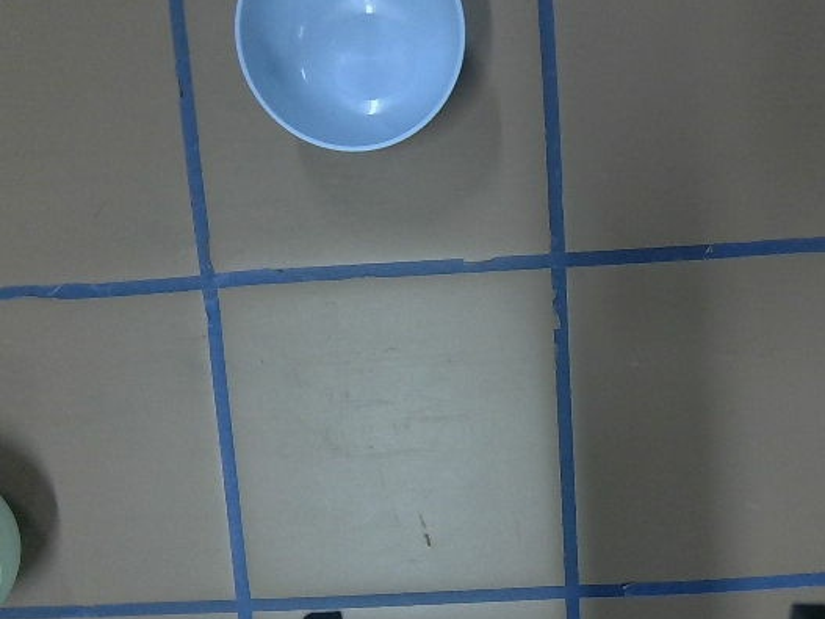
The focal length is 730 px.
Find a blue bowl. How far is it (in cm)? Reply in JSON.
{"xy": [349, 63], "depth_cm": 47.0}
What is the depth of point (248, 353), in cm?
50.8
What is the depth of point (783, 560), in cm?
52.2
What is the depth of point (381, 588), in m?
0.532
